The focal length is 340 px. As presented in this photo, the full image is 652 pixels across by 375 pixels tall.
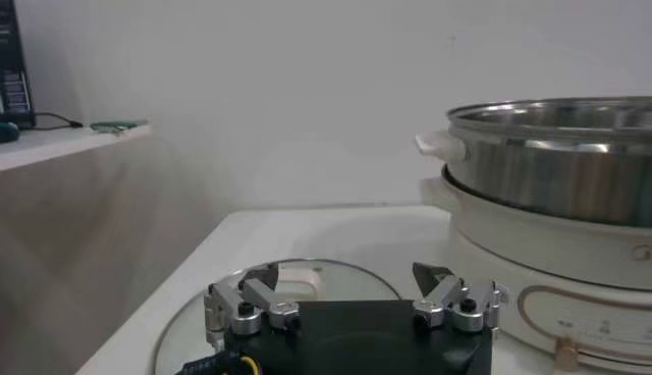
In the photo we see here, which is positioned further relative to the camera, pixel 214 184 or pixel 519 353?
pixel 214 184

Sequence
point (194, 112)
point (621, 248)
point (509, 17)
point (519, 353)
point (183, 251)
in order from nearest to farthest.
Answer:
point (621, 248) < point (519, 353) < point (509, 17) < point (194, 112) < point (183, 251)

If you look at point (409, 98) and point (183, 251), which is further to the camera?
point (183, 251)

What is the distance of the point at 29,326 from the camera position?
3.128 ft

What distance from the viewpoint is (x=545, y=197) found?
0.901 ft

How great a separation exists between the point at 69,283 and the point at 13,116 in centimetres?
47.0

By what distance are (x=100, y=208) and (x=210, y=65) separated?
45.2cm

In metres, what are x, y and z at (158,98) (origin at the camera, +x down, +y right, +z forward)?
(-0.196, -0.363, 0.707)

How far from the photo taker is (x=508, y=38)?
0.601 metres

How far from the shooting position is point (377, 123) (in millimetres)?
678

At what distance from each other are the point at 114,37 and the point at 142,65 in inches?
2.92

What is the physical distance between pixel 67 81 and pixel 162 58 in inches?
8.98

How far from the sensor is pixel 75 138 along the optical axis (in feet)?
1.611

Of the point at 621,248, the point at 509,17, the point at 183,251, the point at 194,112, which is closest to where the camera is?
the point at 621,248

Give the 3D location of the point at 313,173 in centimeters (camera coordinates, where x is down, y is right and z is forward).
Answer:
(-3.7, -3.5, 72.7)

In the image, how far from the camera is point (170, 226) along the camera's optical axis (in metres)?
0.804

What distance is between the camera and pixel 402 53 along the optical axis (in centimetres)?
62.9

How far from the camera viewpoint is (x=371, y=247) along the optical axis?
1.837ft

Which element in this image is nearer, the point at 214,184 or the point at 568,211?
the point at 568,211

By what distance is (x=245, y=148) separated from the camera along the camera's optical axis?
724 millimetres

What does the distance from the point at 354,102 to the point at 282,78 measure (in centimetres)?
15.0

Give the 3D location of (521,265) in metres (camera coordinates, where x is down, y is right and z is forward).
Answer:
(0.070, 0.180, 0.312)

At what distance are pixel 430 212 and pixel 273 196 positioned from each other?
0.340 m
